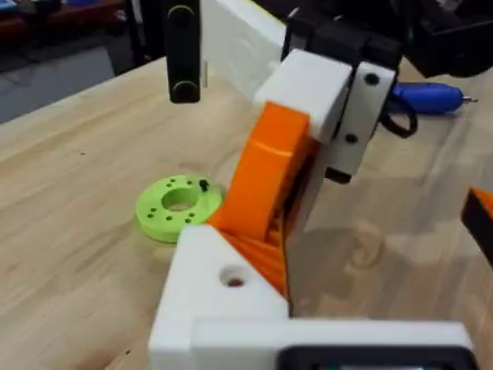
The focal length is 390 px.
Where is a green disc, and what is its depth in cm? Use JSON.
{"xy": [179, 201], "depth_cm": 42.8}
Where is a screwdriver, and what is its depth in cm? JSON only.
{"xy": [436, 98], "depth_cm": 58.7}
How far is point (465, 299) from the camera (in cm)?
34.6
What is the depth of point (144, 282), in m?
0.351
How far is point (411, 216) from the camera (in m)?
0.428
